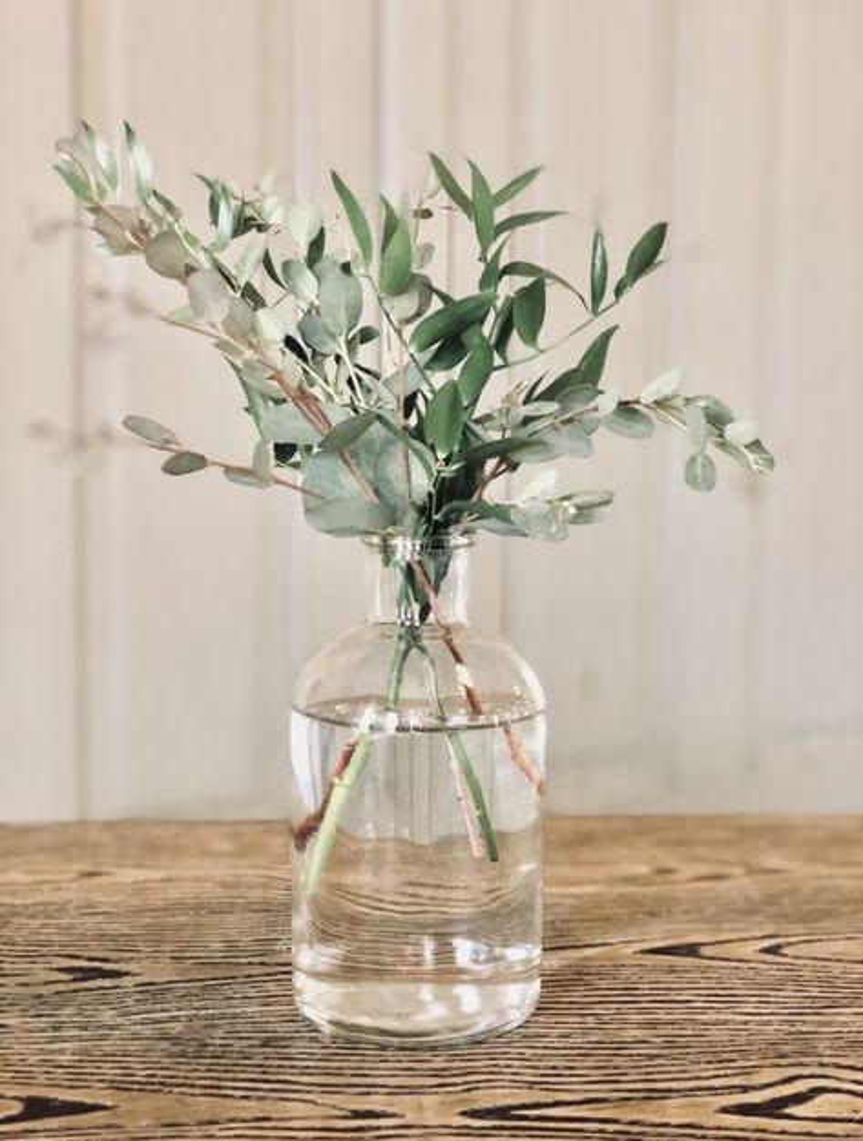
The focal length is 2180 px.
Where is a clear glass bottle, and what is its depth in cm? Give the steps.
Pixel: (416, 813)
Endpoints: (416, 1043), (420, 543)
Span in pixels = sqrt((420 - 416)^2 + (1043 - 543)^2) = 500 px
Actual span ≈ 20.0 cm
Depth = focal length * actual span / span in pixels = 2180 * 20.0 / 500 = 87.2 cm
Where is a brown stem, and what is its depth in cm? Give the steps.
Pixel: (469, 685)
Endpoints: (411, 559), (537, 791)
Span in pixels = sqrt((537 - 411)^2 + (791 - 559)^2) = 264 px
Actual span ≈ 10.8 cm
Depth = focal length * actual span / span in pixels = 2180 * 10.8 / 264 = 89.2 cm
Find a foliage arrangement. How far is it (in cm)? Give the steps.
Pixel: (396, 380)
Endpoints: (84, 123), (566, 533)
Span in pixels = sqrt((566 - 84)^2 + (533 - 123)^2) = 633 px
Actual span ≈ 24.7 cm
Depth = focal length * actual span / span in pixels = 2180 * 24.7 / 633 = 85.1 cm
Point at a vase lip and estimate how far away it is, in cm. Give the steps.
Pixel: (420, 543)
Endpoints: (363, 544), (475, 541)
Span in pixels = sqrt((475 - 363)^2 + (544 - 541)^2) = 112 px
Actual span ≈ 4.4 cm
Depth = focal length * actual span / span in pixels = 2180 * 4.4 / 112 = 85.6 cm
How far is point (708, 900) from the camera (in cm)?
103.6
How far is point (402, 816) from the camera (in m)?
0.866
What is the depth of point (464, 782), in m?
0.872
